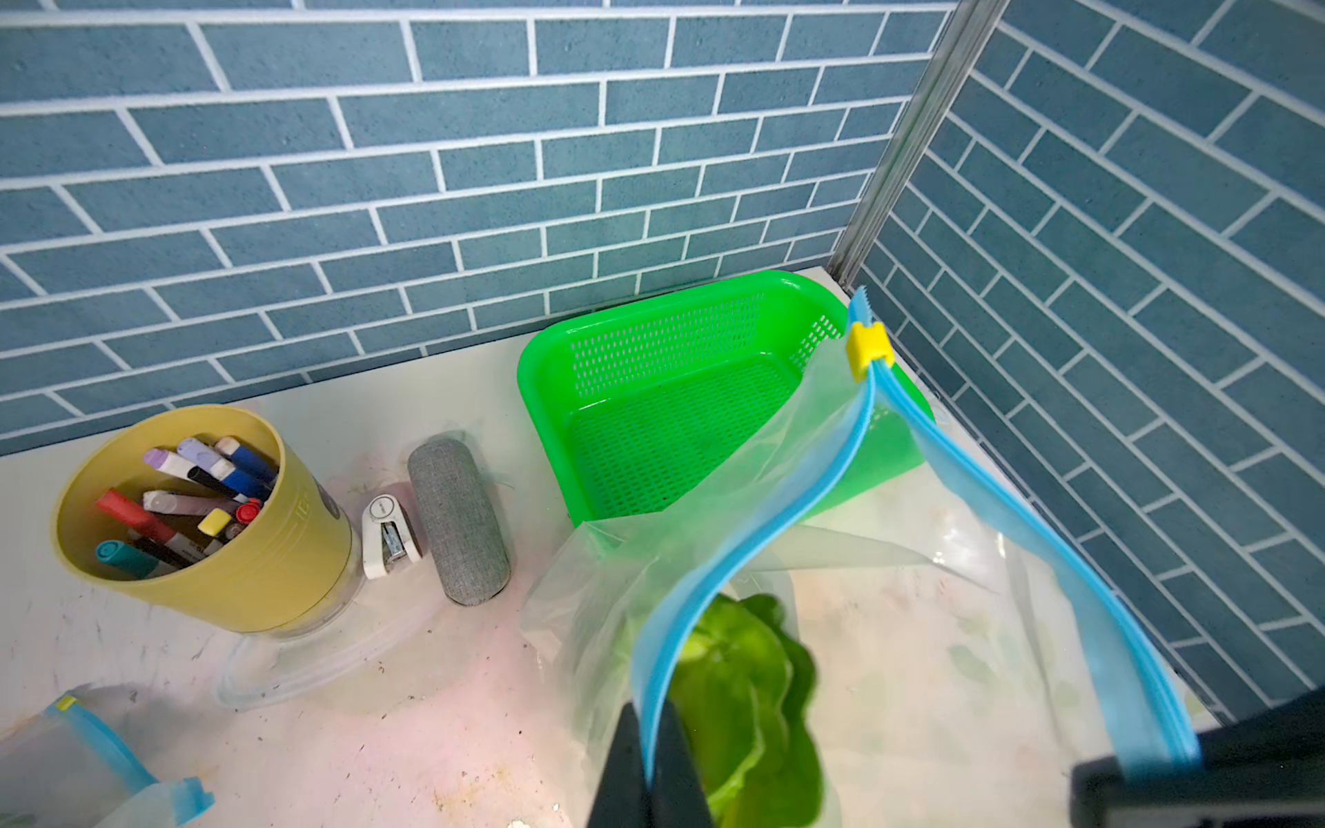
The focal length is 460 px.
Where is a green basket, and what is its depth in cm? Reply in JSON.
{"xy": [655, 381], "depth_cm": 56.0}
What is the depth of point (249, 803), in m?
0.327
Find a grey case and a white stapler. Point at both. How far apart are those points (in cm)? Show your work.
Grey case: pixel (457, 515), depth ≈ 41.7 cm
White stapler: pixel (388, 539), depth ≈ 40.9 cm
Offset across the image ≈ 6.0 cm
Depth offset = 41.7 - 40.9 = 0.8 cm
Distance = √(offset across the image² + depth offset²) = √(6.0² + 0.8²) = 6.1 cm
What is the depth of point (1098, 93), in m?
0.447
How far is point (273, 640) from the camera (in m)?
0.379
